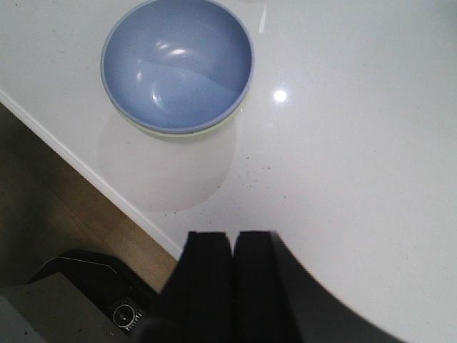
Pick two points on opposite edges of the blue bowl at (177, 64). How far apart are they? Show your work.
Real span ≈ 13.1 cm
Edge pixels: (101, 67), (251, 67)
Span in the image = 251 - 101 = 150 px
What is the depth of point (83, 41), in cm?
39.9
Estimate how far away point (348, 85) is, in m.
0.388
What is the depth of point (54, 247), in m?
1.024
